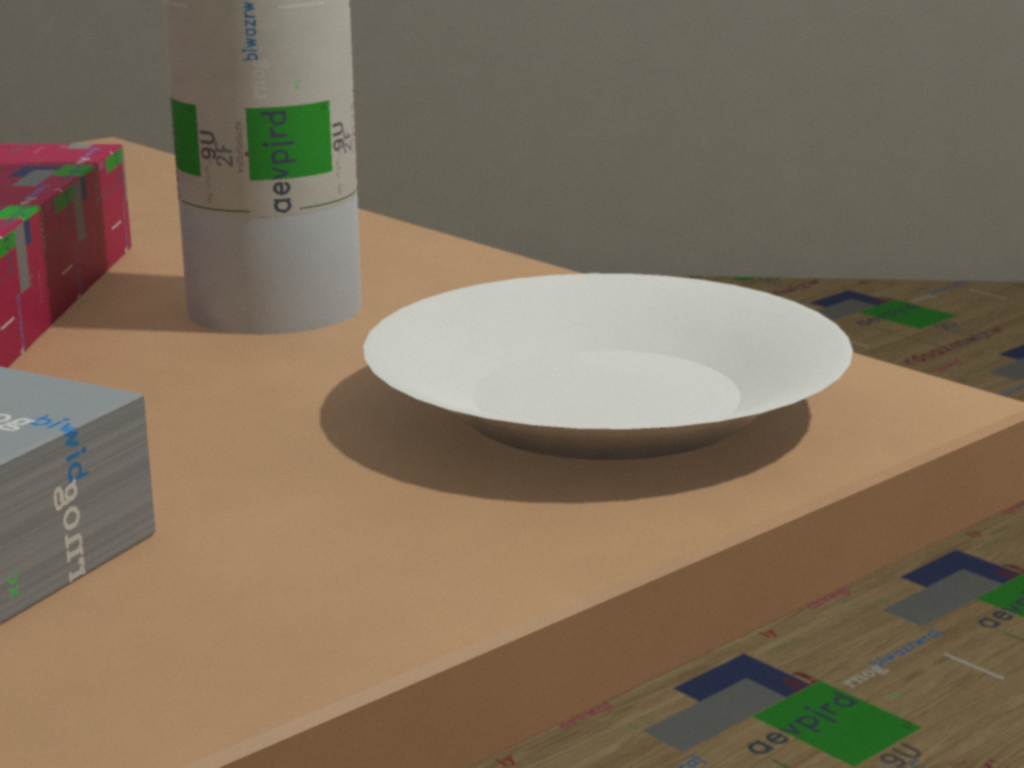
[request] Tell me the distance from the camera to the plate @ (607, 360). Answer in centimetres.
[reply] 54.8 centimetres
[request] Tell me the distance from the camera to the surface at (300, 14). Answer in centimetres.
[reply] 55.9 centimetres
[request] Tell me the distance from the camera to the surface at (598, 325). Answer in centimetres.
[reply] 56.4 centimetres
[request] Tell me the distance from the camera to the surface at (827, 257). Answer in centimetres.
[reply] 329.7 centimetres
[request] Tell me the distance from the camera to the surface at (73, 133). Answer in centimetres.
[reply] 336.0 centimetres
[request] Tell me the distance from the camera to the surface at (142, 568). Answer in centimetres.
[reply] 42.2 centimetres
